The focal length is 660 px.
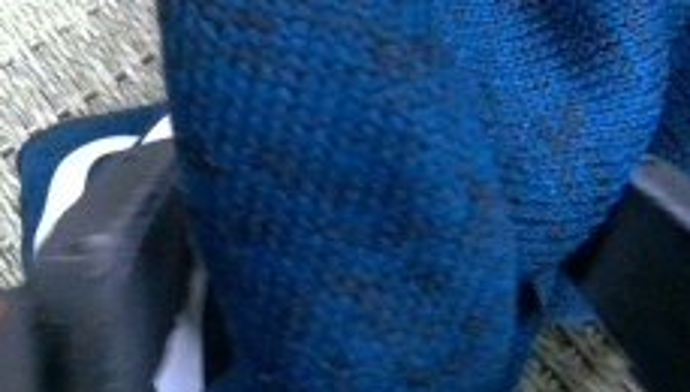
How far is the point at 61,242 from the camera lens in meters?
0.072

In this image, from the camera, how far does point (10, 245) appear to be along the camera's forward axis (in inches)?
7.73

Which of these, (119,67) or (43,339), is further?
(119,67)

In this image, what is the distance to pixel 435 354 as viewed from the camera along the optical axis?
6.5 cm

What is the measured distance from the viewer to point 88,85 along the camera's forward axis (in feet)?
0.683

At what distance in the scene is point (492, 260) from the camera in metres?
0.065

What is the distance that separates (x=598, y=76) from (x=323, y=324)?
0.041 metres

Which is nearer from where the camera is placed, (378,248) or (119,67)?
(378,248)

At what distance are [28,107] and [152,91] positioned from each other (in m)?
0.039

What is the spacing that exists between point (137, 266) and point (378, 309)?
2.8 cm

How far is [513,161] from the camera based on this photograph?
0.073m

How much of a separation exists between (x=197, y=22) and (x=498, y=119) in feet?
0.113

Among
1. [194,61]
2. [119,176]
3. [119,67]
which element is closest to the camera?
[194,61]

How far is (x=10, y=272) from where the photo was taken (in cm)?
19.4

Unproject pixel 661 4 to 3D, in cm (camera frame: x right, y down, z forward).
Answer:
(3.6, -2.2, 7.4)

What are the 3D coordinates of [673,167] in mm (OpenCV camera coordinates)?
(43, -4, 87)

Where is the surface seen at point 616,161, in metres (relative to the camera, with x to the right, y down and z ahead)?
(0.031, -0.004, 0.076)

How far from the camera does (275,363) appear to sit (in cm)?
6.5

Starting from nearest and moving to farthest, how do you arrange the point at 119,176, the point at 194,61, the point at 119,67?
the point at 194,61 → the point at 119,176 → the point at 119,67

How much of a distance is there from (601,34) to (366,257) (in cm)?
3.7

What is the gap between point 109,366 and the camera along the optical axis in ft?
0.226

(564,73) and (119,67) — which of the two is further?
(119,67)

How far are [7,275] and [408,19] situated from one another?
0.176m
